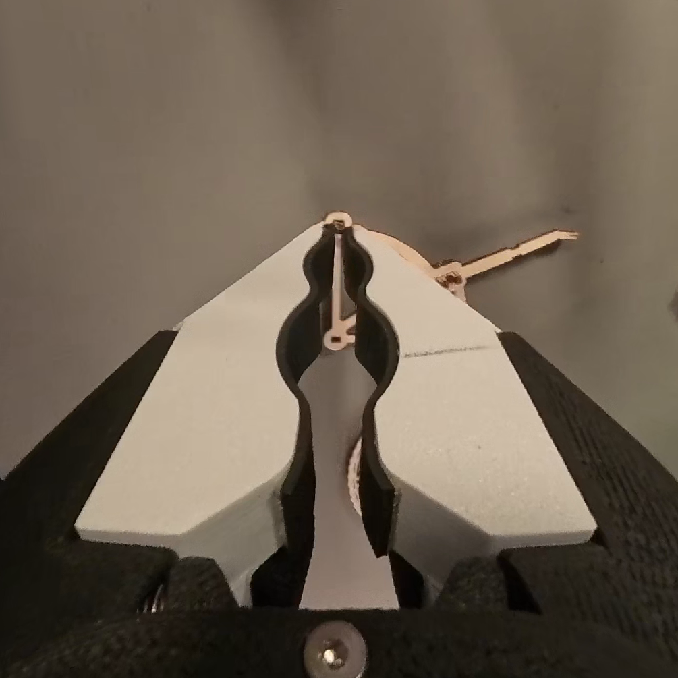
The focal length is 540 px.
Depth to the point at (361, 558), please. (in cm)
approximately 21.9 cm
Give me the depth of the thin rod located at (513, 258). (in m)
approximately 0.169 m
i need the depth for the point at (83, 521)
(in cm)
approximately 6.9 cm
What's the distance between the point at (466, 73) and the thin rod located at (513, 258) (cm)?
approximately 5.8 cm
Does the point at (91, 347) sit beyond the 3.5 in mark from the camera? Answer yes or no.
yes
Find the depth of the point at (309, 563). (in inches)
approximately 8.5 in
